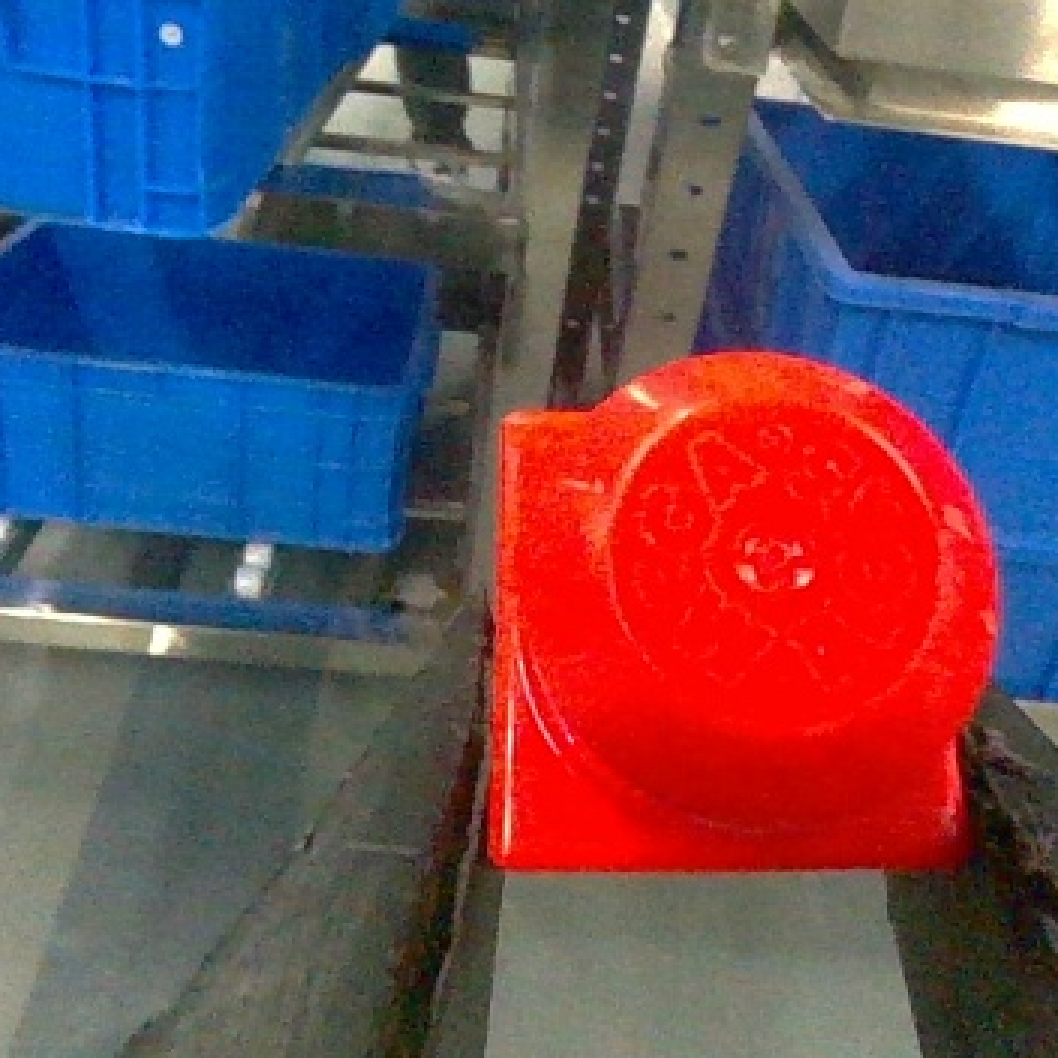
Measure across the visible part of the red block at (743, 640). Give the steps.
Actual span ≈ 3.4 cm
Opposite edges: (743, 353), (743, 870)
Span in pixels = 870 - 353 = 517 px
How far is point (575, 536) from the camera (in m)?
0.07
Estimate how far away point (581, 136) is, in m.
0.73
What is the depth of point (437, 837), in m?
0.07
